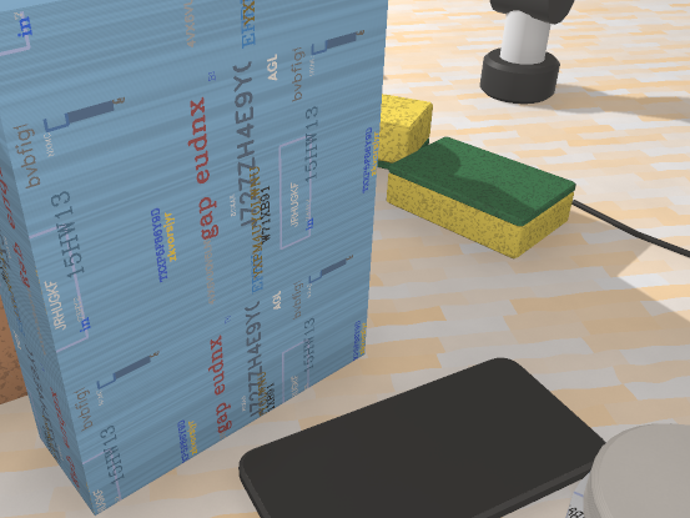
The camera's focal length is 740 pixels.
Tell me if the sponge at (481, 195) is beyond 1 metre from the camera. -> No.
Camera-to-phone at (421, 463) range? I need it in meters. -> ~0.339 metres.
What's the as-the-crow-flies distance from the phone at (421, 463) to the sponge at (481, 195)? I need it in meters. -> ~0.218 metres.
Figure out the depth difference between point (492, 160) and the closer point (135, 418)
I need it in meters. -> ~0.240 metres.
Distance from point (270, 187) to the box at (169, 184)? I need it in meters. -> ~0.050 metres.
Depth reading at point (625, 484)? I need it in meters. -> ~0.217 metres.
